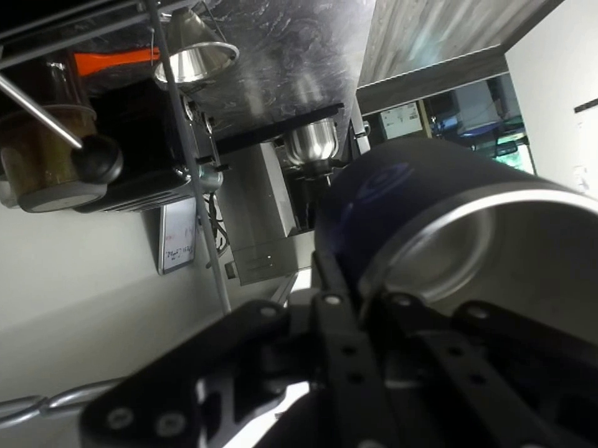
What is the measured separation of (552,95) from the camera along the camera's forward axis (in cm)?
366.9

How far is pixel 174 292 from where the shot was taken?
1.181m

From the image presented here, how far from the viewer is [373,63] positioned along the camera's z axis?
13.000 feet

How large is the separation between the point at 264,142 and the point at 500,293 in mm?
1207

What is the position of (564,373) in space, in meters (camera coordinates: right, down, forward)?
(0.058, 0.033, 0.107)

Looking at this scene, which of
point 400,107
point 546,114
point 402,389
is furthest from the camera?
point 400,107

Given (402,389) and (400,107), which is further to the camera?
(400,107)

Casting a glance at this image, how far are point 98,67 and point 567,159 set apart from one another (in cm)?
375.7

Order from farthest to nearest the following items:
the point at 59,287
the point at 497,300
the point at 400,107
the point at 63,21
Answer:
the point at 400,107 > the point at 59,287 > the point at 63,21 > the point at 497,300

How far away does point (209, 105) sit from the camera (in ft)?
3.237

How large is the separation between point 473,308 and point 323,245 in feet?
0.218

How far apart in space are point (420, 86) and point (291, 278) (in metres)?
3.788

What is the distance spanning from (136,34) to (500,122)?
182.07 inches

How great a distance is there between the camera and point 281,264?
53.63 inches

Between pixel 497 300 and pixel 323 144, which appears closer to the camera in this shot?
pixel 497 300

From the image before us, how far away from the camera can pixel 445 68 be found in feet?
14.907

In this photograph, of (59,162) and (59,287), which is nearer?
(59,162)

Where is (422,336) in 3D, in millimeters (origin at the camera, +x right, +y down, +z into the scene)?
(27, 25, 105)

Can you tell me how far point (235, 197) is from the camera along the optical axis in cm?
139.2

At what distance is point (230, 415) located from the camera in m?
0.105

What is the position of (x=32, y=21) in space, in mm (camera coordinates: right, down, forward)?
(-155, -118, 255)

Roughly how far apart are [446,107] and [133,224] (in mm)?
4252

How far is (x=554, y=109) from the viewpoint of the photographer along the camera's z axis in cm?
365.8
